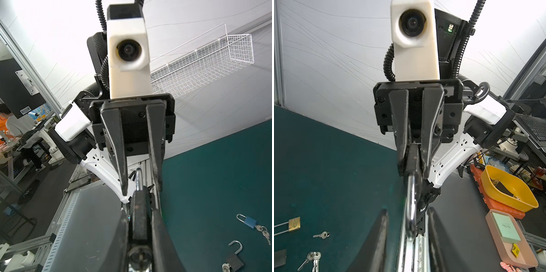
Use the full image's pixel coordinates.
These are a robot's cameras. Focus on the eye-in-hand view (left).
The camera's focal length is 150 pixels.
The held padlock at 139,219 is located 0.9 centimeters from the end effector's fingertips.
